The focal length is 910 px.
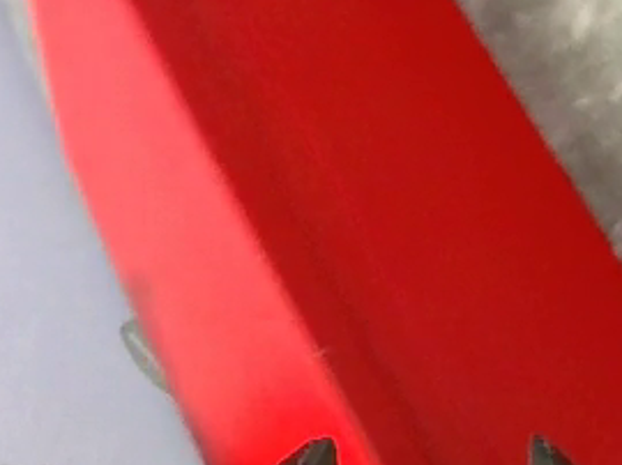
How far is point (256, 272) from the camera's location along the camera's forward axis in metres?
0.193

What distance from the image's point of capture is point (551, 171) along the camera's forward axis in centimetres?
20.9

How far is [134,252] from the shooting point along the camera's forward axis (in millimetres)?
336

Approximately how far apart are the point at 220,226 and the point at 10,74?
67.3cm

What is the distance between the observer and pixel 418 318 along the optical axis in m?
0.184

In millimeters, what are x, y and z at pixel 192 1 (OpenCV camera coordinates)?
(-25, -49, 209)

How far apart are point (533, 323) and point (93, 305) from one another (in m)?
0.671

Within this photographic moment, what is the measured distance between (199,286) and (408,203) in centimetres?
7.9

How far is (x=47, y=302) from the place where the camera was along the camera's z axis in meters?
0.806

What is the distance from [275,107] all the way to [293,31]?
21 millimetres

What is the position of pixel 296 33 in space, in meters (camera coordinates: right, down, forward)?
(-0.003, -0.044, 0.211)

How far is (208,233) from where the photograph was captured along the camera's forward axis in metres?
0.221

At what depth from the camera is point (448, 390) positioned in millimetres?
177

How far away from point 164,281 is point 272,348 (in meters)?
0.106

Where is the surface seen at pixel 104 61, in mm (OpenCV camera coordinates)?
(-52, -43, 252)

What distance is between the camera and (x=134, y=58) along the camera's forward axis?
0.719 ft

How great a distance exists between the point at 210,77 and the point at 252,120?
0.013 metres

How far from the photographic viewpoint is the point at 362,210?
19.4 cm
